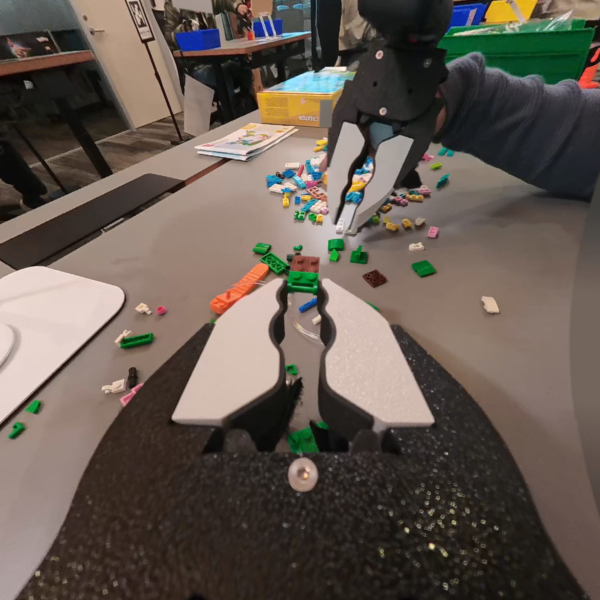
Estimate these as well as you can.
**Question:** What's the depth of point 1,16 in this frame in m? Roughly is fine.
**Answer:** Approximately 2.2 m.

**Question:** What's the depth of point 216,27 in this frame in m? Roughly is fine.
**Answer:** Approximately 2.2 m.

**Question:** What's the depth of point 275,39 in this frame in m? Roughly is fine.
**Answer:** Approximately 2.1 m.

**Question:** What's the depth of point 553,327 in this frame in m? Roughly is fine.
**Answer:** Approximately 0.2 m.

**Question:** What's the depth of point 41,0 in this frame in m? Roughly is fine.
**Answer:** Approximately 2.4 m.

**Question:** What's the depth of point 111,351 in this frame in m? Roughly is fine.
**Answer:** Approximately 0.2 m.

